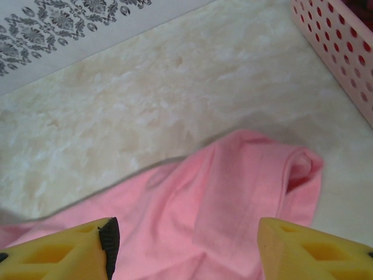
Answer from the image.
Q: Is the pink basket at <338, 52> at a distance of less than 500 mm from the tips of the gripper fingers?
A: yes
